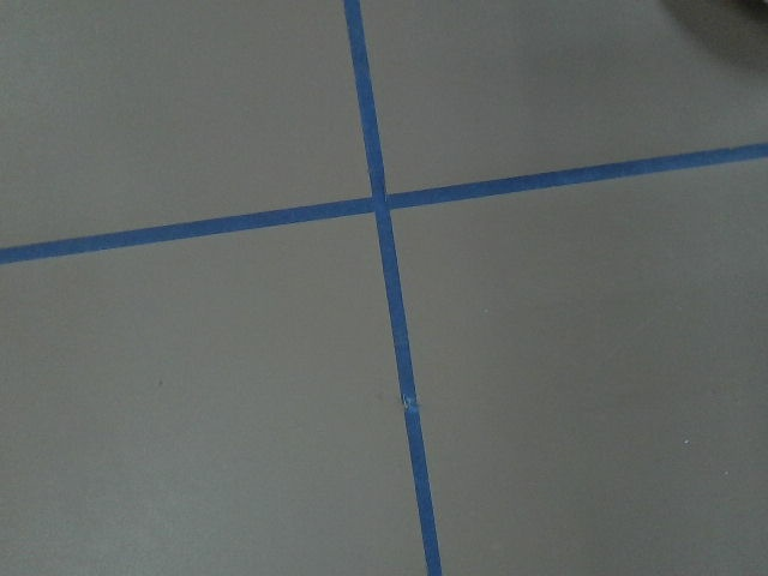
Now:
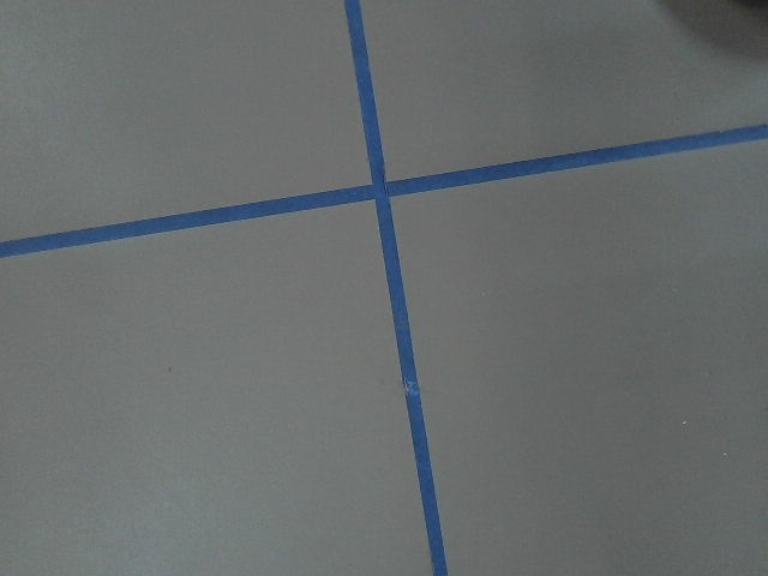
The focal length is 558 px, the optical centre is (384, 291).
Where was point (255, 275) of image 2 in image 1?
[250, 288]
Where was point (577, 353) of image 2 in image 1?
[578, 371]
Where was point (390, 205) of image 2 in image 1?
[390, 218]
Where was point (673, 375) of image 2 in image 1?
[674, 394]
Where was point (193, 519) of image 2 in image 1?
[185, 535]
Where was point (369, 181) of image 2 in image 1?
[368, 194]
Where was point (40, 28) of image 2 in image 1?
[25, 27]
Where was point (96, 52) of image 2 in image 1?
[85, 53]
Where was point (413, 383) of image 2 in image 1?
[412, 399]
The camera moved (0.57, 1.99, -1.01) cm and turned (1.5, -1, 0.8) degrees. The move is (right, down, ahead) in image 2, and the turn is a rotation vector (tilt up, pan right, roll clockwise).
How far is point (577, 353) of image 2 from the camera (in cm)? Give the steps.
In image 1: (578, 371)
Lens distortion: small
With the camera's turn undone = (578, 371) rotated by (-1.5, 1, -0.8) degrees = (591, 384)
Disparity in y = 384 − 353 = 31 px
Pixels from centre = 384 − 291 = 93 px
Depth = (focal length × move down − pixels from centre × move ahead) ÷ disparity = (558 × 1.99 − 93 × (-1.01)) ÷ 31 = (1110.42 − (-93.93)) ÷ 31 = 1204.35 ÷ 31 = 38.8 cm
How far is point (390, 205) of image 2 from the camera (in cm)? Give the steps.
In image 1: (390, 218)
Lens distortion: small
With the camera's turn undone = (390, 218) rotated by (-1.5, 1, -0.8) degrees = (399, 233)
Disparity in y = 233 − 205 = 28 px
Pixels from centre = 233 − 291 = -58 px
Depth = (focal length × move down − pixels from centre × move ahead) ÷ disparity = (558 × 1.99 − (-58) × (-1.01)) ÷ 28 = (1110.42 − 58.58) ÷ 28 = 1051.84 ÷ 28 = 37.6 cm
